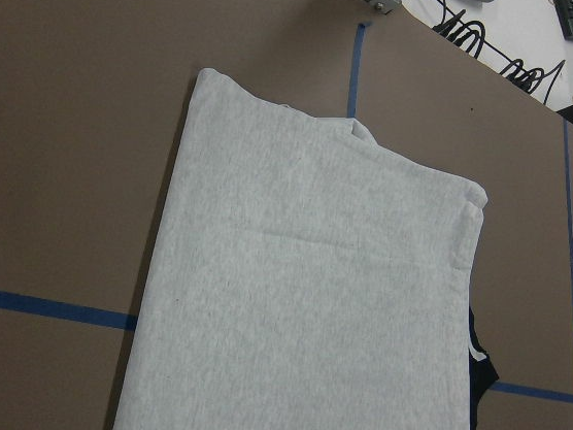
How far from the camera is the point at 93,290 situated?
12.25 inches

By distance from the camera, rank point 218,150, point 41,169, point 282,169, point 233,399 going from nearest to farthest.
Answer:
point 41,169 → point 233,399 → point 218,150 → point 282,169

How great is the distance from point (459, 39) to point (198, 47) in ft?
1.475

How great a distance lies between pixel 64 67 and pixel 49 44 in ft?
0.060

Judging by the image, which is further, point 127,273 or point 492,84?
point 492,84

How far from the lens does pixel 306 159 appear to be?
0.434 m

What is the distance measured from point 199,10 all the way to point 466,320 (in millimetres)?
399

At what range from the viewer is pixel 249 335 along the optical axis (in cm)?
36.5

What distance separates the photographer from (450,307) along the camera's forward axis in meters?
0.499

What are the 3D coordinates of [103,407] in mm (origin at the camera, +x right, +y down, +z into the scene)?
(-116, 123, 299)

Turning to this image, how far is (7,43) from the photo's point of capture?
12.46 inches

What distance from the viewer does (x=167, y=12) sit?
15.37 inches

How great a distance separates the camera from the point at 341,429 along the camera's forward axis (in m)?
0.393

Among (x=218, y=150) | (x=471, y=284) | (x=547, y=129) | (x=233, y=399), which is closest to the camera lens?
(x=233, y=399)

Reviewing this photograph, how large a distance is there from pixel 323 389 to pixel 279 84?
269 millimetres

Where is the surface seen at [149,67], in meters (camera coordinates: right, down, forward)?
(-0.106, -0.114, 0.371)

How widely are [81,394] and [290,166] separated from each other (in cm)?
24.0

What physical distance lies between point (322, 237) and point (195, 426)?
18.7 centimetres

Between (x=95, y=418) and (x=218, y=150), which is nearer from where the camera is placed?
(x=95, y=418)

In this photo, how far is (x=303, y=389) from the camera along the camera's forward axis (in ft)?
1.252

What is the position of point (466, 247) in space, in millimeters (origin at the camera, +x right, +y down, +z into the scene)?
(197, 36, 532)

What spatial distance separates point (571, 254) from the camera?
65.9cm
